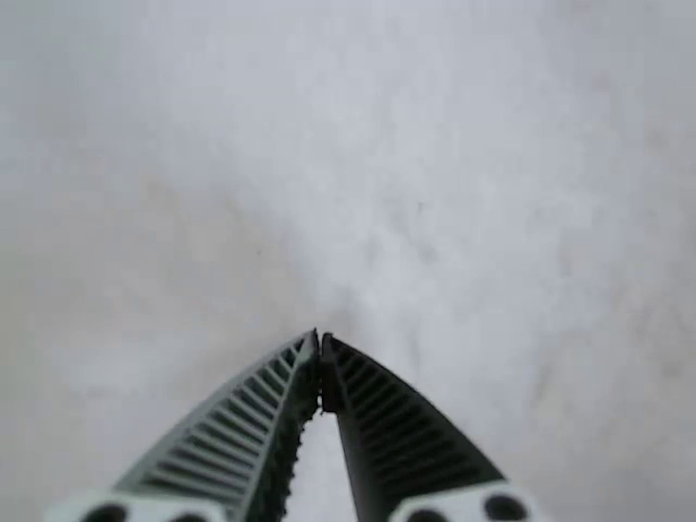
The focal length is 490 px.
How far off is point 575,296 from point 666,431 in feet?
0.150

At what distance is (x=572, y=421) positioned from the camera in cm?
13.0

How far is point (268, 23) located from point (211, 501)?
0.098 meters

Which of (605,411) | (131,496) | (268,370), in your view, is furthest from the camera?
(605,411)

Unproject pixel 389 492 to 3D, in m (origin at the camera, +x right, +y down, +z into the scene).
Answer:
(0.007, 0.038, 0.082)

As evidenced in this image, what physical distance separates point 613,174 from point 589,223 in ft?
0.041

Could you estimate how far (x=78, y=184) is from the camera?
122mm

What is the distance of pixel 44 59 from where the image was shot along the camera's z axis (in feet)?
0.379

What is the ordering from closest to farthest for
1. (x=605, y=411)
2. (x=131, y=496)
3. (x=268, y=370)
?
1. (x=131, y=496)
2. (x=268, y=370)
3. (x=605, y=411)

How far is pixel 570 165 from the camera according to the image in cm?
11.7

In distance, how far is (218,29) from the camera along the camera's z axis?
11.3 cm

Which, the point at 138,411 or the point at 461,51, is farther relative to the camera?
the point at 138,411

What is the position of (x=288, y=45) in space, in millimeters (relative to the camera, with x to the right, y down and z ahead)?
(-14, -50, 113)

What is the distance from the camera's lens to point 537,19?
0.362 feet

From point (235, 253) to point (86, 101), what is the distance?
0.050m

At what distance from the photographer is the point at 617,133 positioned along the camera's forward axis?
11.5 cm

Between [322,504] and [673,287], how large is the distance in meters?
0.108

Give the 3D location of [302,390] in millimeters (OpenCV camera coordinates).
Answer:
(-10, 28, 107)

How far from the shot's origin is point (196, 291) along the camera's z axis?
126 millimetres

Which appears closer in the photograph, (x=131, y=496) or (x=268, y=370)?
(x=131, y=496)

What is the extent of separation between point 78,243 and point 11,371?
0.139 feet

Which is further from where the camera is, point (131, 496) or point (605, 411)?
point (605, 411)

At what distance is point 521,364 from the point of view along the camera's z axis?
12.7 cm
